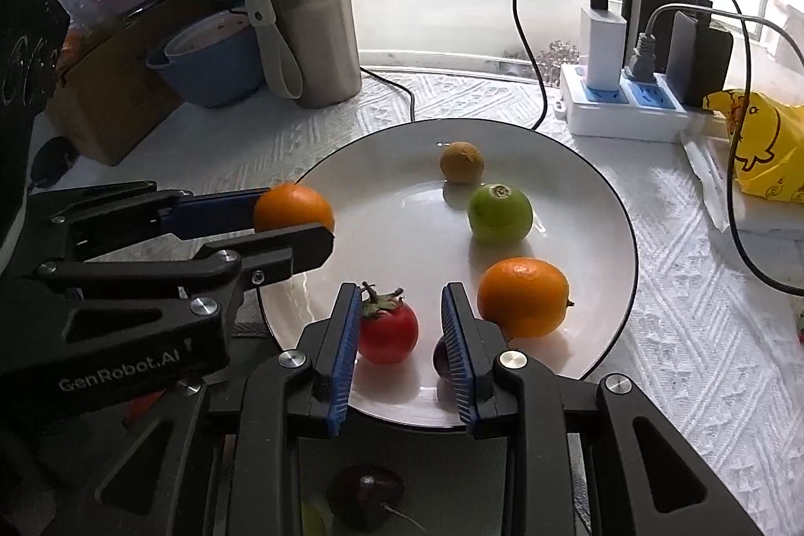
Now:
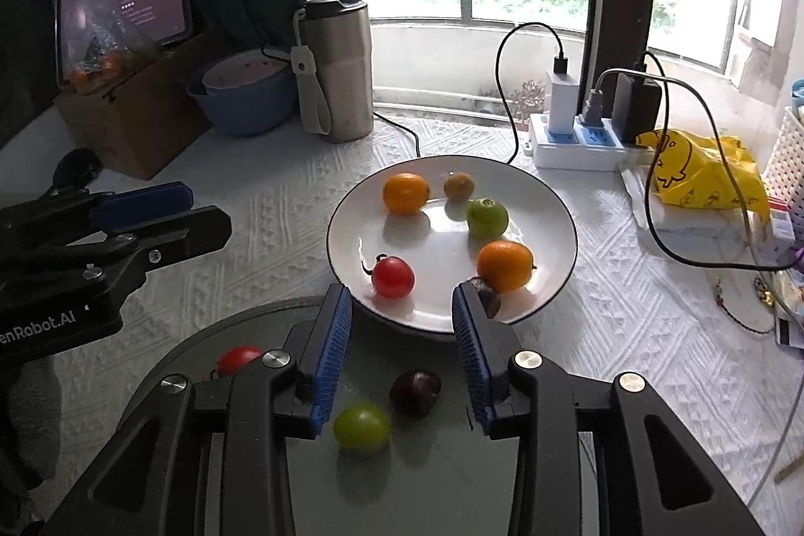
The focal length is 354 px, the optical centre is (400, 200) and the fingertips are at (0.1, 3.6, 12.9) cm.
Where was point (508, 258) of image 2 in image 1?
[530, 288]
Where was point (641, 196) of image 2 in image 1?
[714, 180]
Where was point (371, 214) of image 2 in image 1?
[341, 200]
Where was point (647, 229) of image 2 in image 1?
[725, 230]
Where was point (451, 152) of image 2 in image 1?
[457, 114]
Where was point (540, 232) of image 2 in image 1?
[580, 237]
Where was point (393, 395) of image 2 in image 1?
[332, 496]
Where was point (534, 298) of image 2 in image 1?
[570, 351]
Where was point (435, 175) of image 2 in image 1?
[431, 146]
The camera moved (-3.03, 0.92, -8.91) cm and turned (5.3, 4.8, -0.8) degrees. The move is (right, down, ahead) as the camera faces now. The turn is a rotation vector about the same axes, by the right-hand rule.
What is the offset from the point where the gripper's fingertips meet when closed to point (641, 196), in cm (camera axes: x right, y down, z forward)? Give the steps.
In image 1: (714, 180)
Lens distortion: too large to triangulate
Depth ≈ 26.4 cm
Right of the camera ≈ 21.6 cm
Down from the camera ≈ -0.3 cm
Offset = (right, down, depth) - fingertips = (21.6, -0.3, 26.4) - (0.1, 3.6, 12.9) = (21.5, -3.9, 13.5) cm
Between the fingers? no
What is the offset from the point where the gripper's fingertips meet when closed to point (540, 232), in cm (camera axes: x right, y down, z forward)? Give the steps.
In image 1: (580, 237)
Lens distortion: large, but it has little effect on this depth
With the camera's turn undone = (580, 237) rotated by (-5.3, -4.8, 0.8) degrees = (546, 271)
Disparity in y = 271 - 232 = 39 px
Pixels from centre = 271 - 200 = 71 px
Depth = (focal length × move down - pixels from centre × move ahead) / disparity = (354 × 0.92 - 71 × (-8.91)) / 39 = (325.68 - (-632.61)) / 39 = 958.29 / 39 = 24.6 cm
Right of the camera ≈ 10.3 cm
Down from the camera ≈ 2.4 cm
Offset = (right, down, depth) - fingertips = (10.3, 2.4, 24.6) - (0.1, 3.6, 12.9) = (10.2, -1.2, 11.7) cm
Between the fingers? no
